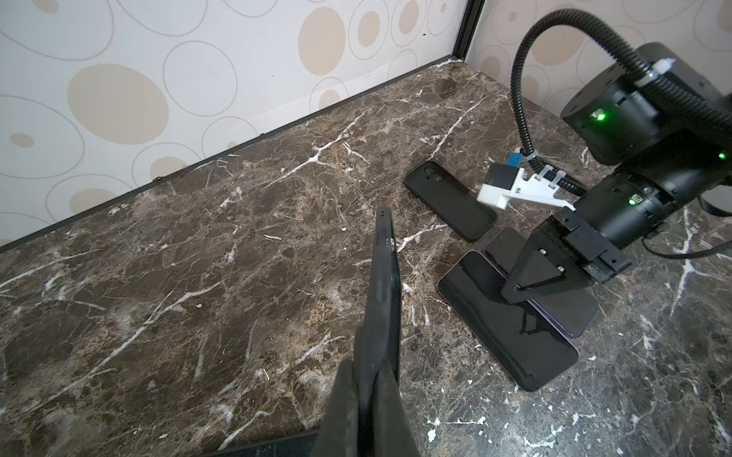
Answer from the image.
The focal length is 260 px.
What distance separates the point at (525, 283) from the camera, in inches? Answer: Its depth is about 11.0 in.
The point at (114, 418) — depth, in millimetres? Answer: 257 mm or so.
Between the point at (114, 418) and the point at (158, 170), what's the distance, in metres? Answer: Close to 0.340 m.
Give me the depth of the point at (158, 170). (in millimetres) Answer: Looks like 436 mm.
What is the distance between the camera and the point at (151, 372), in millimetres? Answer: 279 mm or so.
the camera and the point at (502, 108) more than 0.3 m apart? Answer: yes
